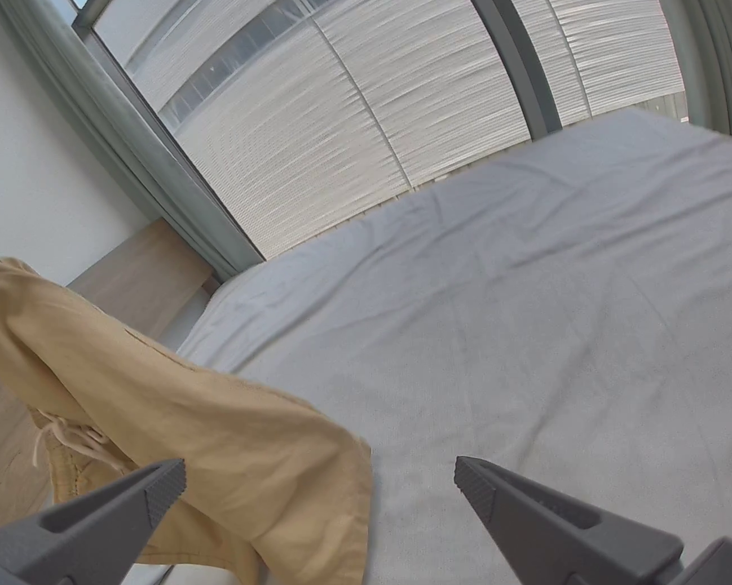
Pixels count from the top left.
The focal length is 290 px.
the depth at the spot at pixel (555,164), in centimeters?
70.8cm
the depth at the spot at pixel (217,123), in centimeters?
110.3cm
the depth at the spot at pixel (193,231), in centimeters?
123.7cm
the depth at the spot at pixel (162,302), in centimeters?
105.8cm
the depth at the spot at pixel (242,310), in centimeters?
96.7cm
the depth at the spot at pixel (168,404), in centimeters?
17.1cm
